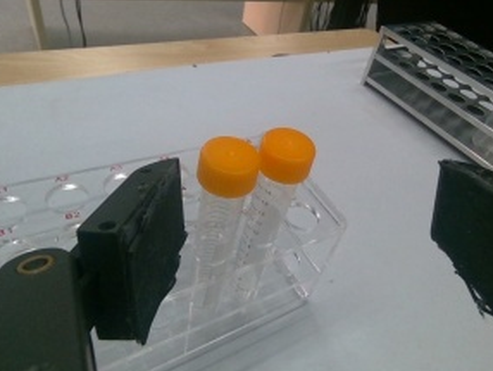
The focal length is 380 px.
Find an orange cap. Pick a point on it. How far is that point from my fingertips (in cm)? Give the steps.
Where the fingertips would meet: at (303, 184), depth: about 11.2 cm
Orange cap: at (228, 164), depth: about 12.4 cm
Ahead = object depth - fingertip depth = 12.4 - 11.2 = 1.2 cm
Right of the fingertips: about -2.4 cm
Down from the fingertips: about -0.6 cm
Straight-line distance = sqrt(ahead^2 + right^2 + down^2) = sqrt(1.2^2 + (-2.4)^2 + (-0.6)^2) = 2.7 cm
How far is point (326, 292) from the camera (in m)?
0.237
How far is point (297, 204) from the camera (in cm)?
18.8
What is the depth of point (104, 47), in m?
0.446
